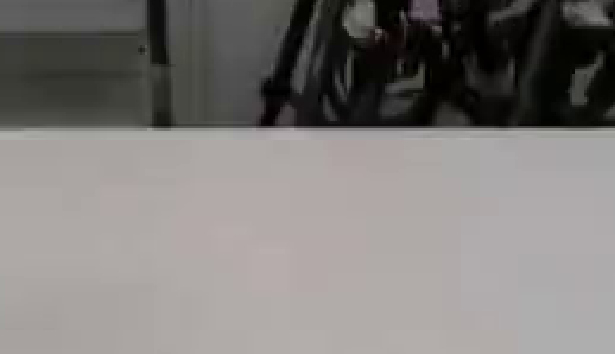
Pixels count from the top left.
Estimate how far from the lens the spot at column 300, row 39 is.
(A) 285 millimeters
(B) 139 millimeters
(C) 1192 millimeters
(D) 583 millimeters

(C) 1192 millimeters

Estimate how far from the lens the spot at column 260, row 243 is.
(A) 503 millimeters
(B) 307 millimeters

(B) 307 millimeters

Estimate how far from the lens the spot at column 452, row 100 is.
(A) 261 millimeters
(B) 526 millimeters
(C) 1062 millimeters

(C) 1062 millimeters

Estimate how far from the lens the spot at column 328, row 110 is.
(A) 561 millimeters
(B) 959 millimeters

(B) 959 millimeters

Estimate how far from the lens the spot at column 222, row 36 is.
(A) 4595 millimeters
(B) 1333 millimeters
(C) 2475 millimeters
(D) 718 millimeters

(B) 1333 millimeters

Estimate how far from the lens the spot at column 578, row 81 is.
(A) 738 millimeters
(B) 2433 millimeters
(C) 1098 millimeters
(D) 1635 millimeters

(C) 1098 millimeters

